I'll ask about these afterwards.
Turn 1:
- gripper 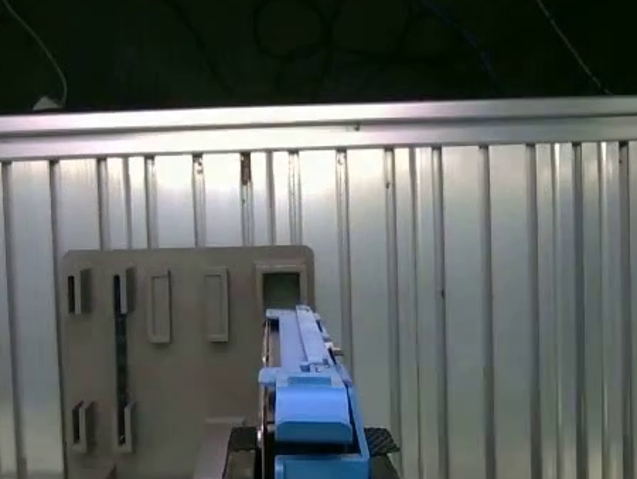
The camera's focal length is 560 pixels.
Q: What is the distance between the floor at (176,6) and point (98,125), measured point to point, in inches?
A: The distance separating the floor at (176,6) and point (98,125) is roughly 36.1 inches.
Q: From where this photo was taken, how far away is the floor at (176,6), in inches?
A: From where the picture was taken, the floor at (176,6) is about 49.0 inches away.
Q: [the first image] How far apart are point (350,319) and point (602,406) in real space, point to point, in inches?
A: A string stretched from point (350,319) to point (602,406) would measure 9.1 inches.
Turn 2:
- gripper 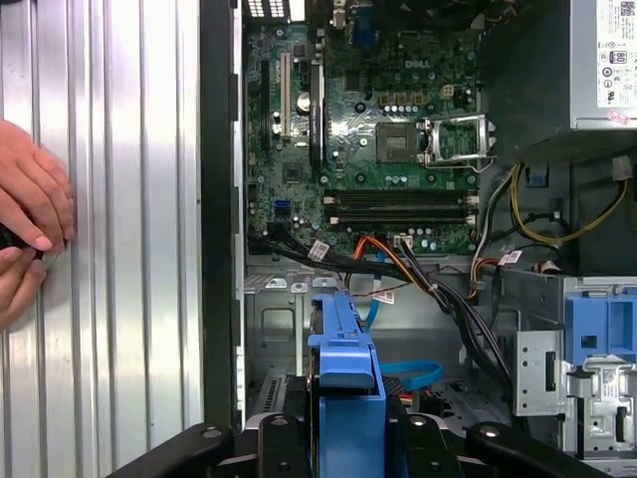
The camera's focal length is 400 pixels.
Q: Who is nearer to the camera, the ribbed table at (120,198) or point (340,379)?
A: Comparing the ribbed table at (120,198) with point (340,379), the nearer to the camera is point (340,379).
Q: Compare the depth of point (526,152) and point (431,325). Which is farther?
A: Between point (526,152) and point (431,325), the more distant from the lens is point (431,325).
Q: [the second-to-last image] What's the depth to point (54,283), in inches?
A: Point (54,283) lies at roughly 17.8 inches from the camera.
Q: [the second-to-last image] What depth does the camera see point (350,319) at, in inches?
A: Seen from the camera, point (350,319) lies at a depth of 18.9 inches.
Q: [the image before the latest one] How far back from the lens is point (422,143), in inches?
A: Point (422,143) has a depth from the camera of 18.8 inches.
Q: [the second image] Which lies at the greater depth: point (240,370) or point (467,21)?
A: Depth comparison of point (240,370) and point (467,21): the farther is point (467,21).
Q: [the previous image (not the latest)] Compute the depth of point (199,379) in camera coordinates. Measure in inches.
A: Looking through the camera, point (199,379) is about 18.0 inches away.
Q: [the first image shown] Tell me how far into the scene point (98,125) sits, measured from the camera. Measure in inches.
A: The z-distance from the camera to point (98,125) is 17.7 inches.
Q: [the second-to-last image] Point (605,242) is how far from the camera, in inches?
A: Looking through the camera, point (605,242) is about 19.6 inches away.
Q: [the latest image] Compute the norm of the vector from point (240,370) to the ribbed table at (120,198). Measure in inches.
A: The distance from point (240,370) to the ribbed table at (120,198) is 10.7 inches.
